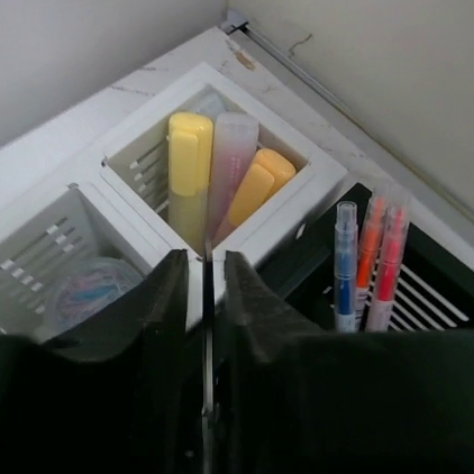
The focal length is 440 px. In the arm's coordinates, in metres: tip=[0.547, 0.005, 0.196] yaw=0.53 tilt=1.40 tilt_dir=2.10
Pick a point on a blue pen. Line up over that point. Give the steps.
Blue pen: pixel (345, 261)
Going straight down, the gripper lands at: (214, 359)
Gap right in the picture ≈ 0.061 m
Gap up in the picture ≈ 0.017 m
Picture right, in the arm's axes = (cos(yaw), sin(yaw)) = (cos(0.53), sin(0.53)) = (0.863, 0.506)
Picture up, in the arm's axes = (-sin(yaw), cos(yaw)) = (-0.506, 0.863)
Move = gap right × picture right + gap up × picture up = 0.061 × (0.863, 0.506) + 0.017 × (-0.506, 0.863) = (0.044, 0.046) m
Goal = tip + move = (0.547, 0.005) + (0.044, 0.046) = (0.591, 0.051) m
Distance to move = √(0.044² + 0.046²) = 0.064 m
Lined up already (within 0.02 m)? 0.064 ≥ 0.02, so no
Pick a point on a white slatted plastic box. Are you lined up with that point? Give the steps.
White slatted plastic box: pixel (282, 125)
Going straight down, the gripper lands at: (214, 359)
Gap right in the picture ≈ 0.038 m
Gap up in the picture ≈ 0.094 m
Picture right, in the arm's axes = (cos(yaw), sin(yaw)) = (cos(0.53), sin(0.53)) = (0.863, 0.506)
Picture up, in the arm's axes = (-sin(yaw), cos(yaw)) = (-0.506, 0.863)
Move = gap right × picture right + gap up × picture up = 0.038 × (0.863, 0.506) + 0.094 × (-0.506, 0.863) = (-0.015, 0.100) m
Goal = tip + move = (0.547, 0.005) + (-0.015, 0.100) = (0.532, 0.105) m
Distance to move = √((-0.015)² + 0.100²) = 0.101 m
Lined up (within 0.02 m)? 0.101 ≥ 0.02, so no
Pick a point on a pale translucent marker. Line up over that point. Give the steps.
Pale translucent marker: pixel (229, 164)
Going straight down, the gripper lands at: (214, 359)
Gap right in the picture ≈ 0.010 m
Gap up in the picture ≈ 0.080 m
Picture right, in the arm's axes = (cos(yaw), sin(yaw)) = (cos(0.53), sin(0.53)) = (0.863, 0.506)
Picture up, in the arm's axes = (-sin(yaw), cos(yaw)) = (-0.506, 0.863)
Move = gap right × picture right + gap up × picture up = 0.010 × (0.863, 0.506) + 0.080 × (-0.506, 0.863) = (-0.032, 0.074) m
Goal = tip + move = (0.547, 0.005) + (-0.032, 0.074) = (0.515, 0.079) m
Distance to move = √((-0.032)² + 0.074²) = 0.081 m
Lined up already (within 0.02 m)? 0.081 ≥ 0.02, so no
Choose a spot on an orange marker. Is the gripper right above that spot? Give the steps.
Orange marker: pixel (254, 188)
Going straight down, the gripper lands at: (214, 359)
Gap right in the picture ≈ 0.021 m
Gap up in the picture ≈ 0.060 m
Picture right, in the arm's axes = (cos(yaw), sin(yaw)) = (cos(0.53), sin(0.53)) = (0.863, 0.506)
Picture up, in the arm's axes = (-sin(yaw), cos(yaw)) = (-0.506, 0.863)
Move = gap right × picture right + gap up × picture up = 0.021 × (0.863, 0.506) + 0.060 × (-0.506, 0.863) = (-0.012, 0.062) m
Goal = tip + move = (0.547, 0.005) + (-0.012, 0.062) = (0.535, 0.067) m
Distance to move = √((-0.012)² + 0.062²) = 0.063 m
Lined up (within 0.02 m)? 0.063 ≥ 0.02, so no
